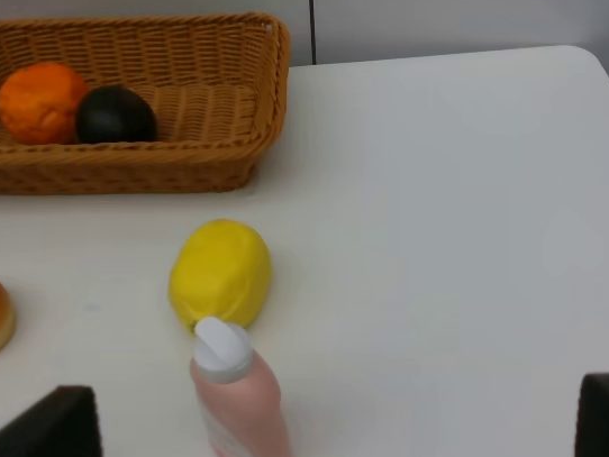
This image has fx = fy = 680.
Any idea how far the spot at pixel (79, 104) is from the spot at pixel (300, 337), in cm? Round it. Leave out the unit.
26
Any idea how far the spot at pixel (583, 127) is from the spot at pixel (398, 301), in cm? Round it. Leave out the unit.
26
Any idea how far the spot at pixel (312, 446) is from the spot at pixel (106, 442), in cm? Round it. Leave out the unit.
13
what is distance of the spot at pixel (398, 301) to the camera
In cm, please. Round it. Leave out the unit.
48
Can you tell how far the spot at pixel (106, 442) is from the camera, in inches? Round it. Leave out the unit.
16
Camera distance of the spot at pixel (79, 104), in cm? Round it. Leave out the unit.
55
